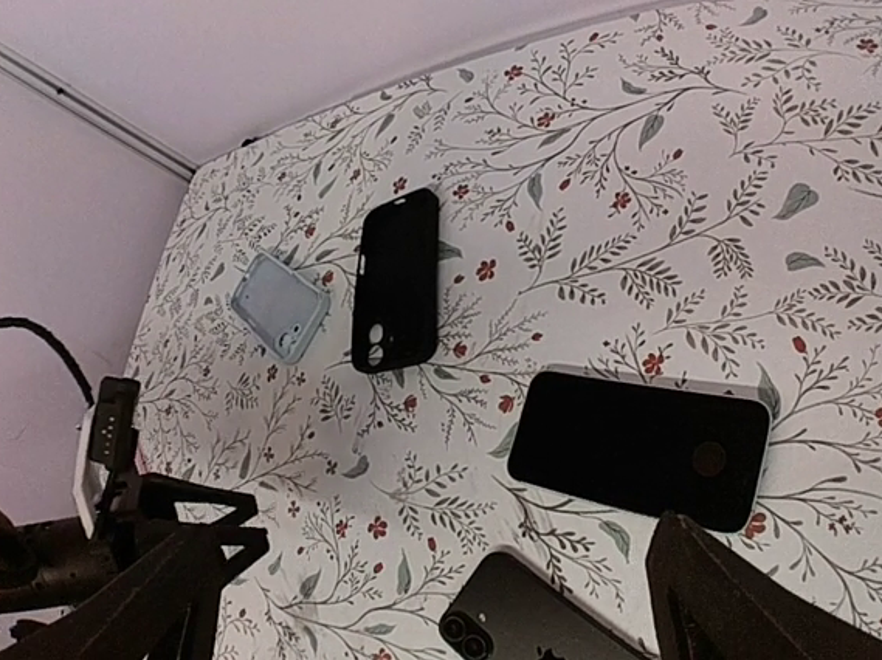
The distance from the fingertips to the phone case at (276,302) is 45 cm.
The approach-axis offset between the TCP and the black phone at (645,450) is 13 cm.
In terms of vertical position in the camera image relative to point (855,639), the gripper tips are further up.
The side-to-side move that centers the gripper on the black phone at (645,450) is 12 cm right.
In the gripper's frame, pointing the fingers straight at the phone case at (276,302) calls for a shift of 15 cm left and 14 cm down.
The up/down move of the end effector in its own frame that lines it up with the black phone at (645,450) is 10 cm down.
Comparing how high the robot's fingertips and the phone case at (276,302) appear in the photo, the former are lower.
